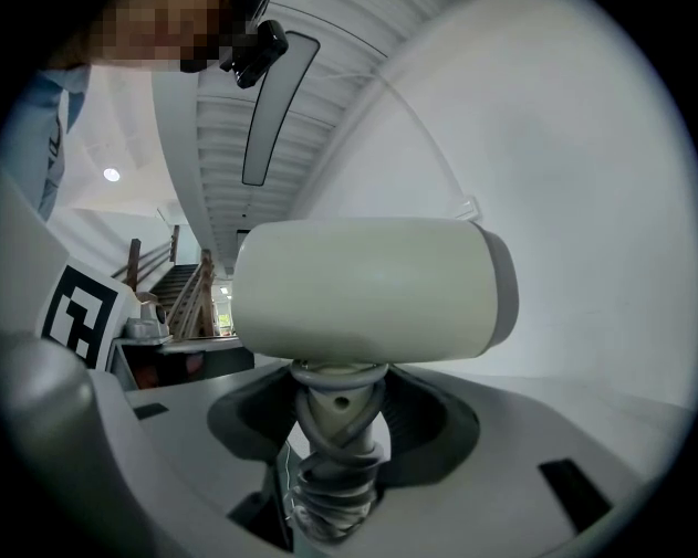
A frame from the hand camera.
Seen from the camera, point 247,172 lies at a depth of 43.4 inches.
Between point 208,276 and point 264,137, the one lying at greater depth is point 208,276.
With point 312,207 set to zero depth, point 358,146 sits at -25.4 inches.
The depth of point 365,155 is 35.1 inches.
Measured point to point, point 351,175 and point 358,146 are 8.0 inches apart.
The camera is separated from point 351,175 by 40.4 inches.
